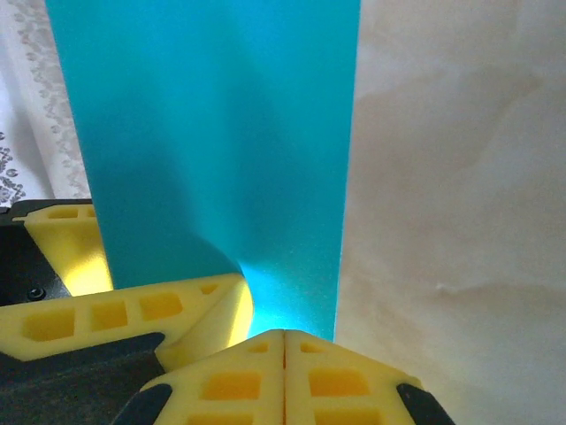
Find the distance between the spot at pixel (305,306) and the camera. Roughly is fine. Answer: about 10 centimetres
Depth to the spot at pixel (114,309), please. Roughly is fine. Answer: about 9 centimetres
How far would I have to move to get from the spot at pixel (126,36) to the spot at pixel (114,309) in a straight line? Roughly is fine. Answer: about 7 centimetres
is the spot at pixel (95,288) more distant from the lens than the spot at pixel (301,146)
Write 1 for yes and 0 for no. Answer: 1
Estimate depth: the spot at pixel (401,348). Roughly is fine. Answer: about 8 centimetres
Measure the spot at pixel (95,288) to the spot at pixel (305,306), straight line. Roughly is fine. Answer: about 9 centimetres
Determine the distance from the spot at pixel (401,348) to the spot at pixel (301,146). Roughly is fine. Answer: about 5 centimetres
